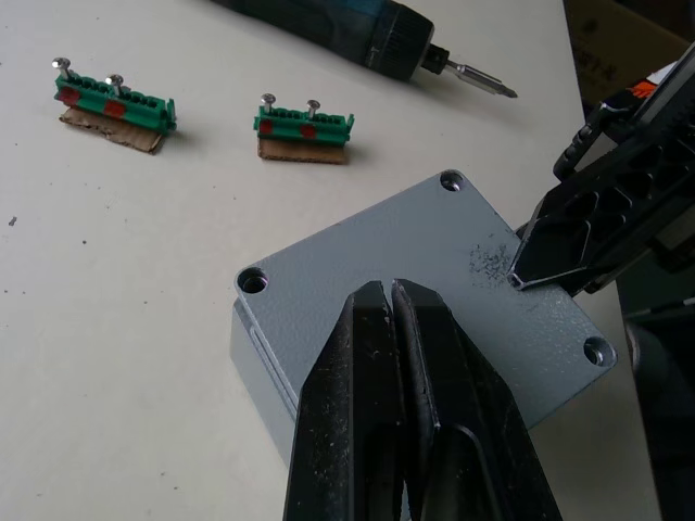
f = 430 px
From this vantage point, how far off is the spot at pixel [136, 381], in centimetres?
14.6 centimetres.
What distance separates the spot at pixel [213, 113] from the spot at pixel [173, 259], in centimetres?
8.6 centimetres.
What's the distance between the spot at pixel [136, 381] and the spot at pixel [72, 142], in centimetres?
11.0 centimetres.
Could you figure out which of the spot at pixel [173, 259] and the spot at pixel [213, 113] is farther away?
The spot at pixel [213, 113].
Does the camera see the spot at pixel [480, 358] at a greater distance than the spot at pixel [72, 142]? Yes or no?
No.
Camera-to-spot at pixel [162, 64] range, in centimetres?
22.1 centimetres.
Judge whether the spot at pixel [77, 391] lies more than 30 centimetres away from the camera. Yes or no?
No.
